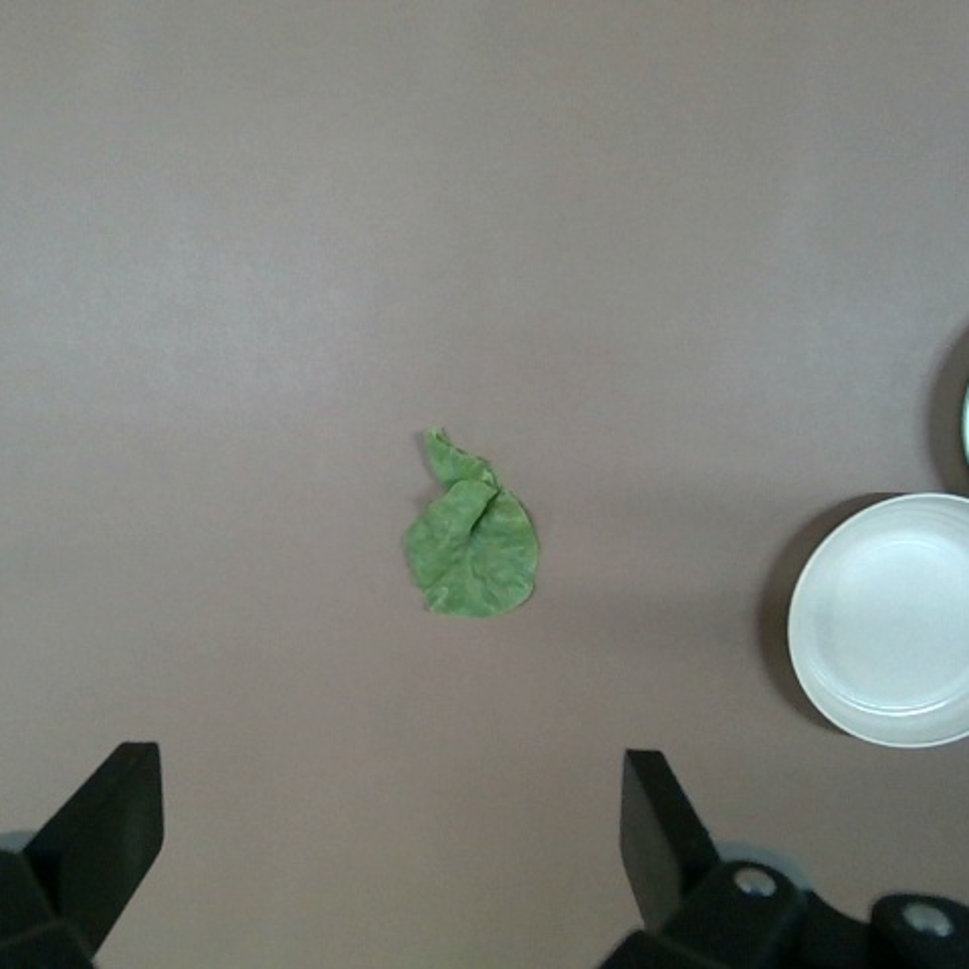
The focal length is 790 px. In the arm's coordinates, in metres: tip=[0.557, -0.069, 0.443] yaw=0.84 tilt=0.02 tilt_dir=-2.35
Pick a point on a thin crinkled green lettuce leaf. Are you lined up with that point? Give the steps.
Thin crinkled green lettuce leaf: pixel (469, 546)
Going straight down, the gripper lands at: (441, 525)
Gap right in the image ~ 0.021 m
Gap up in the image ~ -0.017 m
Image right, in the arm's axes = (cos(yaw), sin(yaw)) = (cos(0.84), sin(0.84)) = (0.667, 0.745)
Image up, in the arm's axes = (-sin(yaw), cos(yaw)) = (-0.745, 0.667)
Move = gap right * image right + gap up * image up = 0.021 * (0.667, 0.745) + (-0.017) * (-0.745, 0.667) = (0.027, 0.004) m
New position = tip + move = (0.557, -0.069) + (0.027, 0.004) = (0.584, -0.065) m
Length of the move = sqrt(0.027**2 + 0.004**2) = 0.027 m
Lined up (within 0.02 m)? 0.027 >= 0.02, so no
